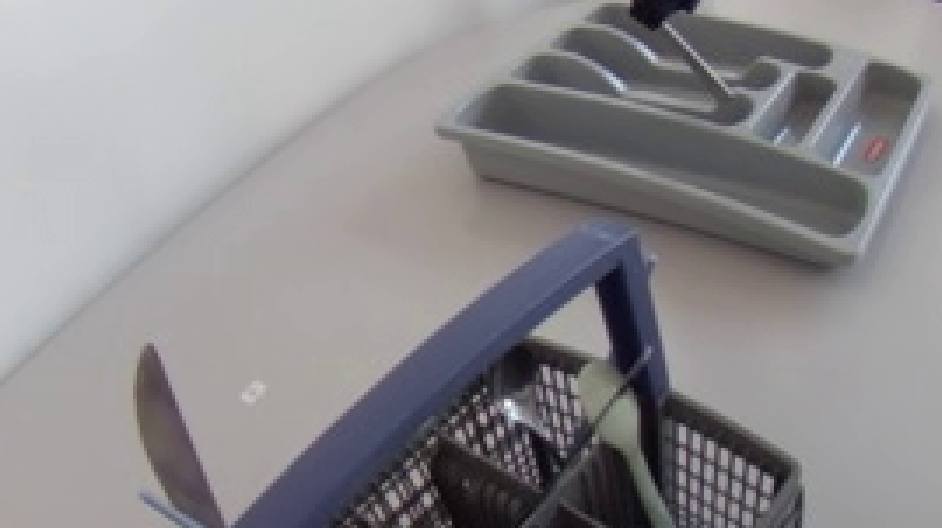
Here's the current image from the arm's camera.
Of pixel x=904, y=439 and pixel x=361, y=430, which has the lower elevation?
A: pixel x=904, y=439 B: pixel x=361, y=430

A

